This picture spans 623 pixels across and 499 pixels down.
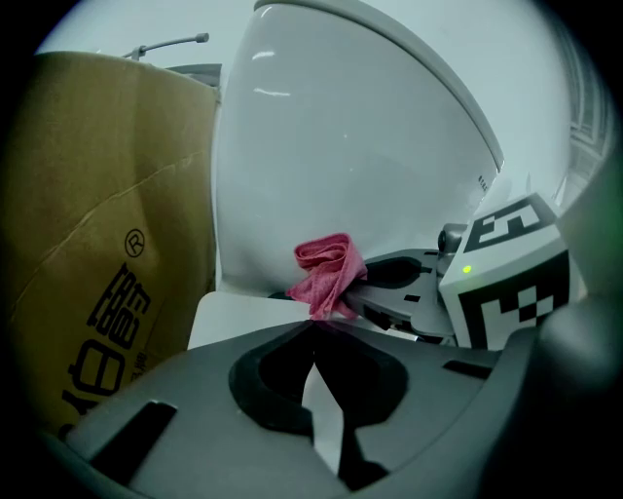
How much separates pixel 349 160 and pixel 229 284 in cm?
21.6

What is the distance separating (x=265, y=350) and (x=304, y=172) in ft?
0.41

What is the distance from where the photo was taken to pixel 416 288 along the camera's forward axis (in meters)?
0.10

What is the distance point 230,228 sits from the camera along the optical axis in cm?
14.2

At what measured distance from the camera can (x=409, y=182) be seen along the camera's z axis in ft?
0.41

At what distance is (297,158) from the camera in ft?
0.35

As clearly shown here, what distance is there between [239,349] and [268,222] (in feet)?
0.37

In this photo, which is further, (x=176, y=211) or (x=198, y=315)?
(x=176, y=211)

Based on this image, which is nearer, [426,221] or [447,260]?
[447,260]

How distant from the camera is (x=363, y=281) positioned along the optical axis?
141 millimetres

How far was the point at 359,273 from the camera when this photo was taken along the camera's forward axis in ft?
0.48

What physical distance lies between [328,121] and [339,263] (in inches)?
4.67

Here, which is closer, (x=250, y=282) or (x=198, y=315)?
(x=198, y=315)

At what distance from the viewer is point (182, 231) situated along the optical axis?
211 mm

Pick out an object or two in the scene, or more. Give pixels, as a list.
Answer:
- cardboard box [92, 225]

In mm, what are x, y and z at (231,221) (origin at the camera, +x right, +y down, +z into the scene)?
(-82, -27, 137)

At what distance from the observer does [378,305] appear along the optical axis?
4.08 inches

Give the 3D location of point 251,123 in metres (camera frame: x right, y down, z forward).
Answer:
(-0.044, -0.093, 0.085)
